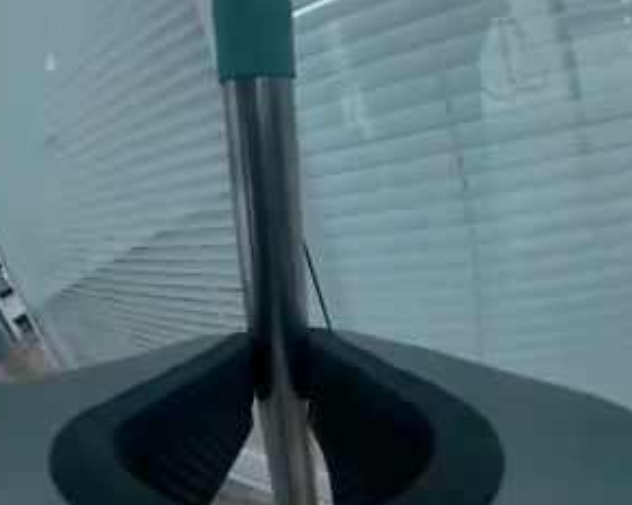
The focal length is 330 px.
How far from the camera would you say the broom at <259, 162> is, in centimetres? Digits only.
9.4

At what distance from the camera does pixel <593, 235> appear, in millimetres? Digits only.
243

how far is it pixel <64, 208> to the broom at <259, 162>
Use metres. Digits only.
0.613

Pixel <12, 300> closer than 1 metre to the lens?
no

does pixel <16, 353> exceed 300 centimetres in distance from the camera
no

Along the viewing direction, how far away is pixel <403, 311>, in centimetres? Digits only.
35.0

